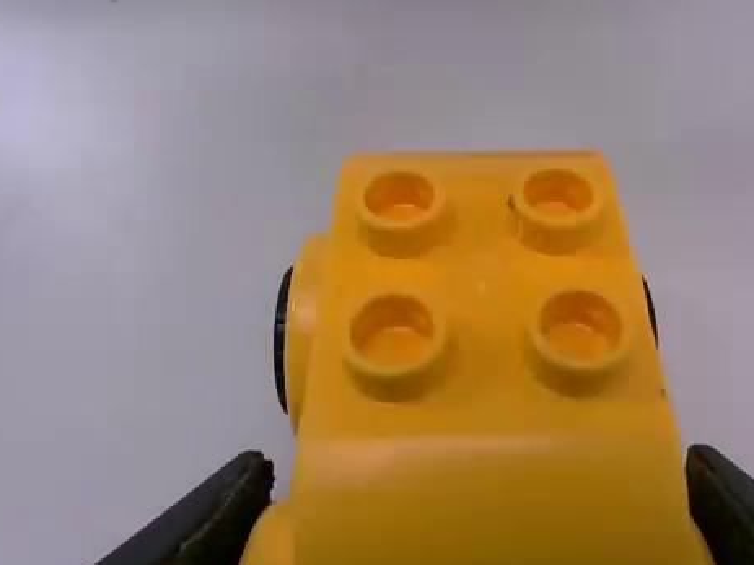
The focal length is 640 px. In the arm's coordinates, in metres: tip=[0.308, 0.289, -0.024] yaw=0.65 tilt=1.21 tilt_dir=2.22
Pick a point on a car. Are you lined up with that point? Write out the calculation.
Car: at (489, 401)
Where the gripper would land, going straight down: (478, 487)
Gap right in the picture ≈ 0.000 m
Gap up in the picture ≈ -0.008 m, ignoring height (the point only appears above the landing spot because of the viewpoint)
Picture right, in the arm's axes = (cos(yaw), sin(yaw)) = (cos(0.65), sin(0.65)) = (0.796, 0.605)
Picture up, in the arm's axes = (-sin(yaw), cos(yaw)) = (-0.605, 0.796)
Move = gap right × picture right + gap up × picture up = 0.000 × (0.796, 0.605) + (-0.008) × (-0.605, 0.796) = (0.005, -0.006) m
Goal = tip + move = (0.308, 0.289) + (0.005, -0.006) = (0.313, 0.283) m
Distance to move = √(0.005² + (-0.006)²) = 0.008 m
Lined up (within 0.02 m)? 0.008 < 0.02, so yes
